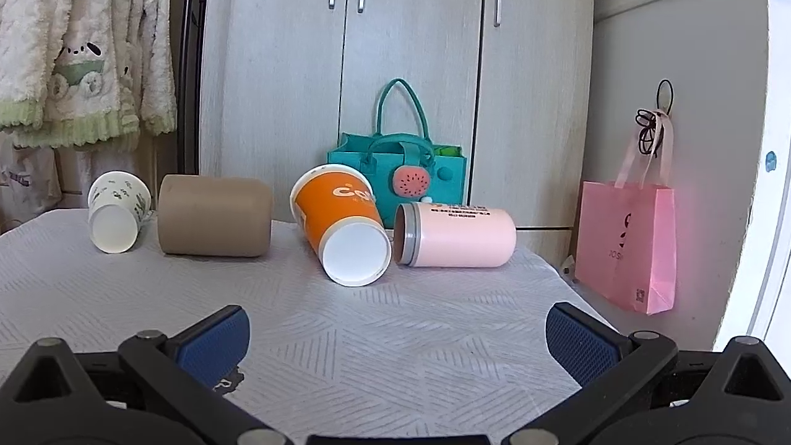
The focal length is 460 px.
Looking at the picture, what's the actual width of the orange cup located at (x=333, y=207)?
Approx. 6.6 cm

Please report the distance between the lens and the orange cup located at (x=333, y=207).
Approx. 39.7 cm

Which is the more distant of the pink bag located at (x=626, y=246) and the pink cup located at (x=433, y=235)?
The pink bag

